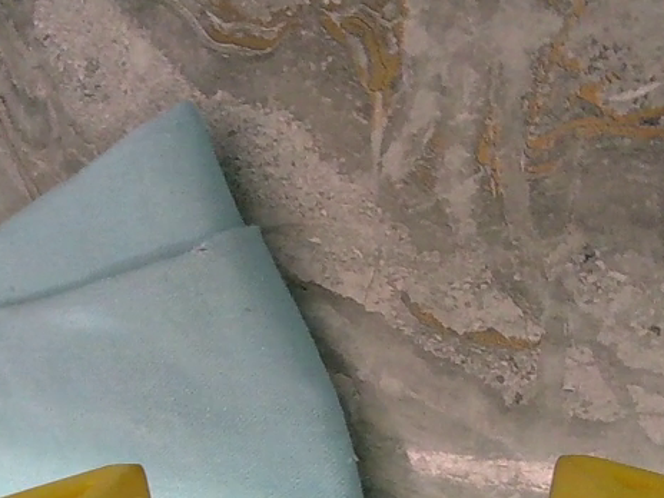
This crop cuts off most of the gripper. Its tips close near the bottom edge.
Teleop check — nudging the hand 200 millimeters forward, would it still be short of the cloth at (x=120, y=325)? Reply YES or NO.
NO
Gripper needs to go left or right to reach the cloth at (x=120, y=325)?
left
